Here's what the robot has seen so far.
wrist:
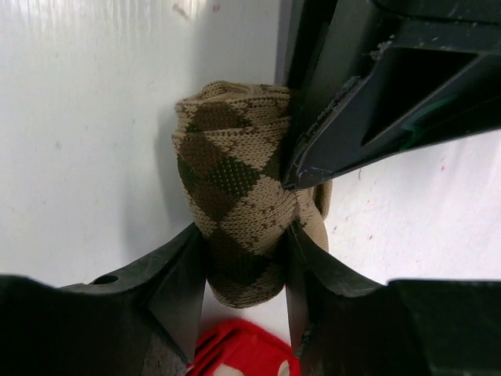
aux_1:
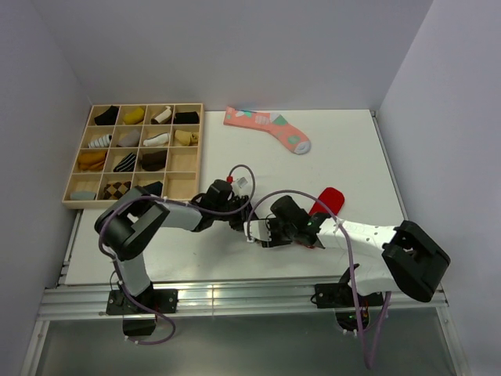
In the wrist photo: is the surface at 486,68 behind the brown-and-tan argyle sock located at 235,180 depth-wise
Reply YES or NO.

NO.

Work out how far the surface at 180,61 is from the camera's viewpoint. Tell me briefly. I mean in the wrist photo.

From the lens, the surface at 180,61 is about 130 millimeters away.

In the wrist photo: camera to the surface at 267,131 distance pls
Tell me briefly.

The distance between the lens and the surface at 267,131 is 104 millimeters.

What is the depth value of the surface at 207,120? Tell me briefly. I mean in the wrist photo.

From the lens, the surface at 207,120 is about 102 millimeters away.

